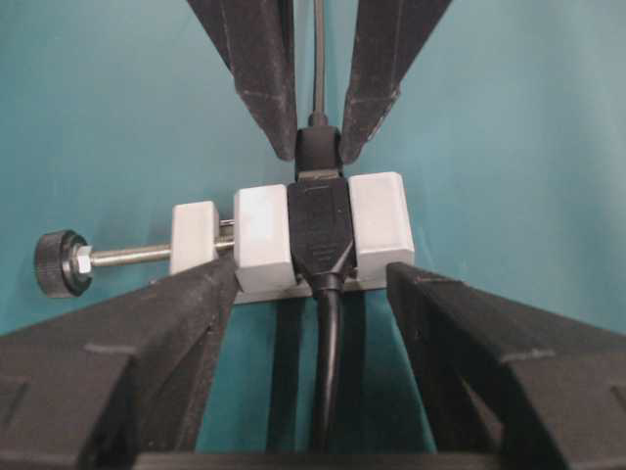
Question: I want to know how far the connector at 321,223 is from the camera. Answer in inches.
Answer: 6.4

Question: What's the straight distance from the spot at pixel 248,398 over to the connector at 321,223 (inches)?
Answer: 1.9

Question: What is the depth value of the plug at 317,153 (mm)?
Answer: 164

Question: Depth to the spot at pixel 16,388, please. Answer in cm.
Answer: 7.1

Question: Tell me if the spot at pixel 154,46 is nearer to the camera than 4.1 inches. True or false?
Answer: False

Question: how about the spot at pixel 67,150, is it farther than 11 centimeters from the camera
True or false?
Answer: True

